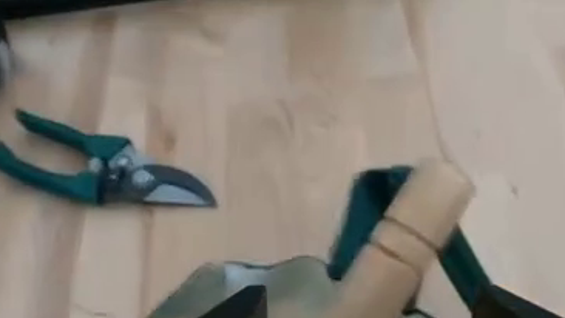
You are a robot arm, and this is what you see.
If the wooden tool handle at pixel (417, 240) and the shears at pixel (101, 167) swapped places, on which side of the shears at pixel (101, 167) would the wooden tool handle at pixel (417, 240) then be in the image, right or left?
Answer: left
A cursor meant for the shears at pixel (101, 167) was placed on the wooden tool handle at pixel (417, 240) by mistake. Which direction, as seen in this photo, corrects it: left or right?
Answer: left
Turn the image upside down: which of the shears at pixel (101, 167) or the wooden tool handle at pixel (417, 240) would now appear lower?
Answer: the shears
